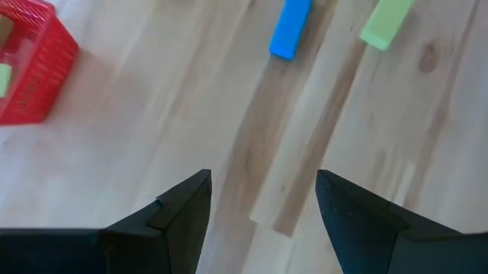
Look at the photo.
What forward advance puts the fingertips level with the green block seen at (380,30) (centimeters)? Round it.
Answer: 17 centimeters
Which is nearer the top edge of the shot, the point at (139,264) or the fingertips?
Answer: the fingertips
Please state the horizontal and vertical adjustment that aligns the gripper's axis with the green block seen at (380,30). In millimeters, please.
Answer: right by 124 millimeters / up by 74 millimeters
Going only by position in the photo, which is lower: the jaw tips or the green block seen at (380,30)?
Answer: the jaw tips
